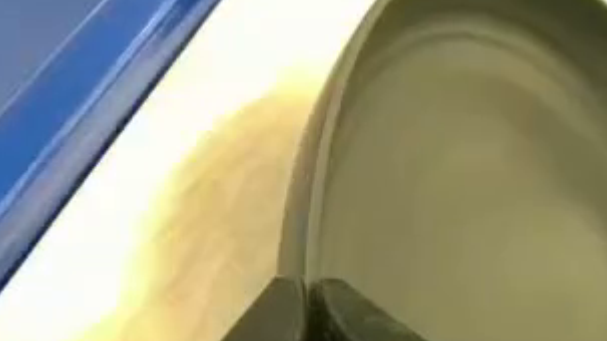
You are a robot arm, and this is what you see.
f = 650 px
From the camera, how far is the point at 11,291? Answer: 5.0 in.
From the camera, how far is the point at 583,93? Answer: 8.5 in.
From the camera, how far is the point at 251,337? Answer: 3.1 in.
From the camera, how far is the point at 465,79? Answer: 7.6 in.
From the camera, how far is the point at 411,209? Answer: 6.6 in.
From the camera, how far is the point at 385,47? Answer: 6.7 in.
